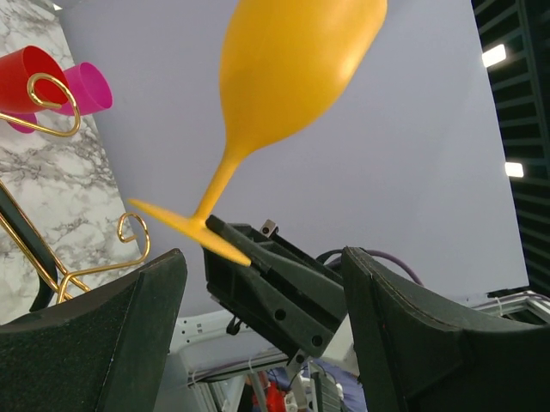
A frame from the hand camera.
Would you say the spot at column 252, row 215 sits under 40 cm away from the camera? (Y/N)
N

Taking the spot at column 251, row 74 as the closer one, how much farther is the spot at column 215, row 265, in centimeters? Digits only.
7.3

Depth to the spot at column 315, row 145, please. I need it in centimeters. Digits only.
82.7

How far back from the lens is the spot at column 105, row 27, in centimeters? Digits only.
85.0

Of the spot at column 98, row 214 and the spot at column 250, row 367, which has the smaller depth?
spot at column 98, row 214

